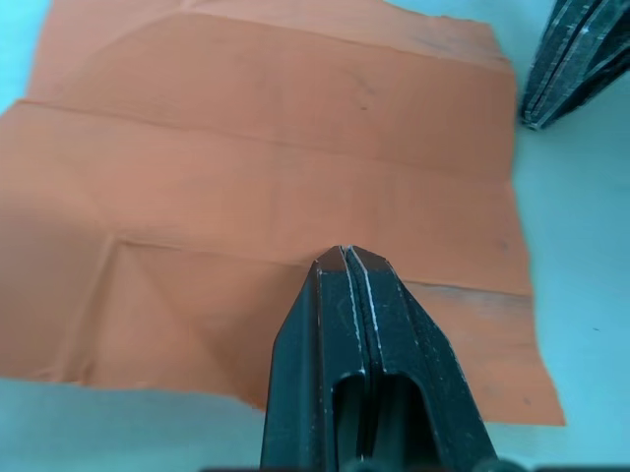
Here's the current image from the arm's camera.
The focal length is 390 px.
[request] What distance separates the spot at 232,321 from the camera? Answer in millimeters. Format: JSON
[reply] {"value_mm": 89}
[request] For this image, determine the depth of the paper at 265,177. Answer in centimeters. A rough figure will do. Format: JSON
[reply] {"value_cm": 11}
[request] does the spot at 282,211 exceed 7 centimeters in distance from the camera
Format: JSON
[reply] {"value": true}
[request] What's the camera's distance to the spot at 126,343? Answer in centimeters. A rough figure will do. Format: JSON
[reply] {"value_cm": 8}
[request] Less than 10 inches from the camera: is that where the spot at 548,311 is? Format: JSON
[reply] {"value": true}
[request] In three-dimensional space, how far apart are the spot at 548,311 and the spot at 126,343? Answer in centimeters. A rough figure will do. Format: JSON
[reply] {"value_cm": 11}
